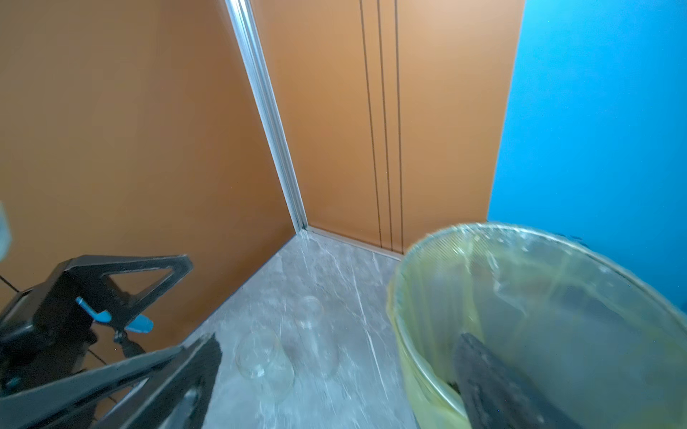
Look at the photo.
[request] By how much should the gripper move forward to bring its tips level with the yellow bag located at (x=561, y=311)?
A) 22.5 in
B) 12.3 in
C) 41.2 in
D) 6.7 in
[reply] D
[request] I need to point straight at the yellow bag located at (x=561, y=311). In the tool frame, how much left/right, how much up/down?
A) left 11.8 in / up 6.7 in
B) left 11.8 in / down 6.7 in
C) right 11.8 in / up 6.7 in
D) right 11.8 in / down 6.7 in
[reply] D
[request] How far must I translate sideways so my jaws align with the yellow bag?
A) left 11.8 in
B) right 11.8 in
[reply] B
